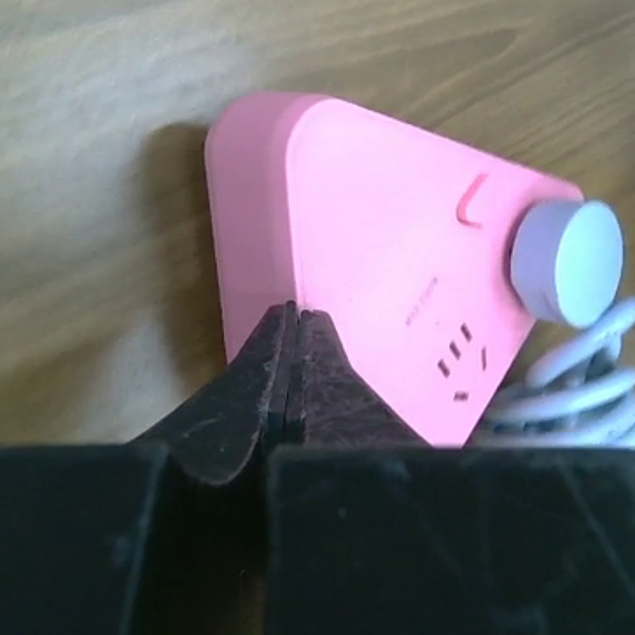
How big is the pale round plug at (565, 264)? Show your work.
Actual span ≈ 3.4 cm
Endpoints: (561, 323), (571, 201)
Apparent span = √((571 − 561)² + (323 − 201)²) = 122 px
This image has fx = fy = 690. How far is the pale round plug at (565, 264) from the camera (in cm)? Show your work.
Distance from the camera = focal length × actual span / apparent span = 690 × 3.4 / 122 = 19.2 cm
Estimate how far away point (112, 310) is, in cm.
17.1
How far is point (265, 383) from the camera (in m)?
0.099
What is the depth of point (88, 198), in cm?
16.6
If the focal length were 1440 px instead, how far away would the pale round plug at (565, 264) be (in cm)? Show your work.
Distance from the camera = focal length × actual span / apparent span = 1440 × 3.4 / 122 = 40.1 cm
